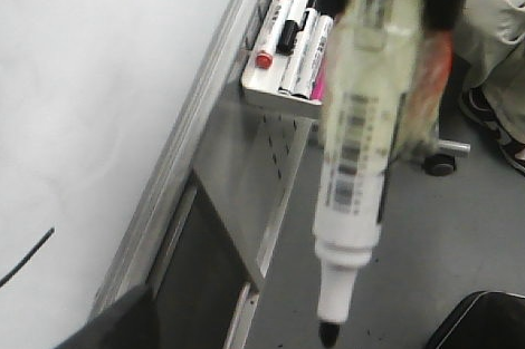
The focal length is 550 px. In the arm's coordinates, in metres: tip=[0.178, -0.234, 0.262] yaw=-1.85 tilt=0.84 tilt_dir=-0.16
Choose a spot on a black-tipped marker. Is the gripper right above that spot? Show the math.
Black-tipped marker: pixel (330, 330)
Going straight down, the gripper lands at: (319, 332)
Offset right in the picture ≈ 0.002 m
Offset up in the picture ≈ 0.002 m
Picture right, in the arm's axes = (cos(yaw), sin(yaw)) = (cos(-1.85), sin(-1.85)) = (-0.276, -0.961)
Picture up, in the arm's axes = (-sin(yaw), cos(yaw)) = (0.961, -0.276)
Move = offset right × picture right + offset up × picture up = 0.002 × (-0.276, -0.961) + 0.002 × (0.961, -0.276) = (0.001, -0.002) m
New position = tip + move = (0.178, -0.234) + (0.001, -0.002) = (0.179, -0.236) m
Length of the move = √(0.001² + (-0.002)²) = 0.002 m
Lined up (within 0.02 m)? 0.002 < 0.02, so yes
